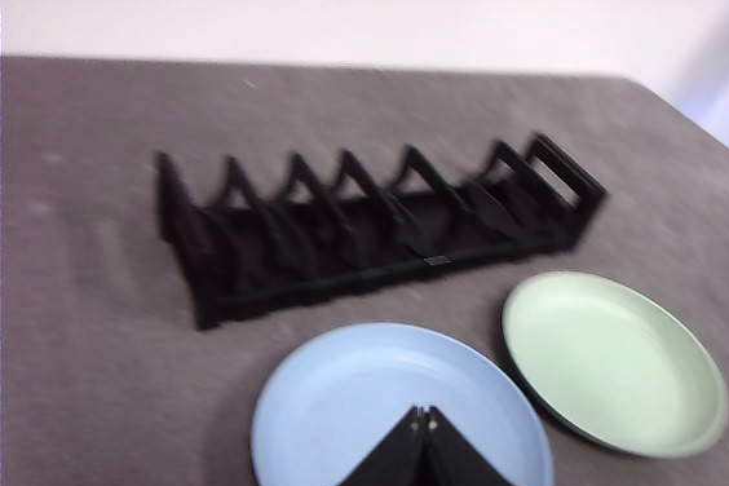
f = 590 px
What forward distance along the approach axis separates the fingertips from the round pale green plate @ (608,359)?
Roughly 14.2 inches ahead of the tips.
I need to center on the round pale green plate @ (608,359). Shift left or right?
Pretty sure it's right.
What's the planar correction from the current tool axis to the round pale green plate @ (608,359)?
Move 6.5 inches right and 6.1 inches down.
